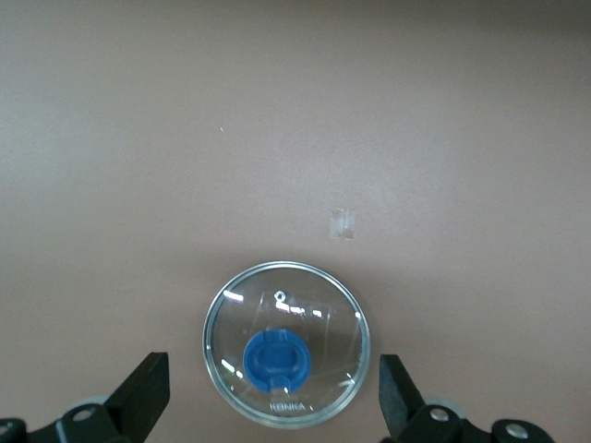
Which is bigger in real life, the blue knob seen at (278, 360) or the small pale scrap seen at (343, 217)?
the blue knob
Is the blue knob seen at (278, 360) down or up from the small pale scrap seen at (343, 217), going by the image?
down
